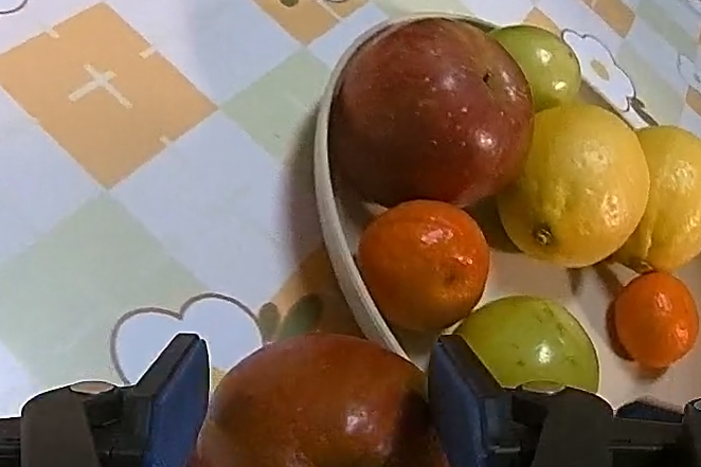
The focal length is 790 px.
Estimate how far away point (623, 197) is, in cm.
25.8
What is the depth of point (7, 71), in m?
0.224
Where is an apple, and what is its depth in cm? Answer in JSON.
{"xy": [433, 104], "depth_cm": 22.5}
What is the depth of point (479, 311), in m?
0.221
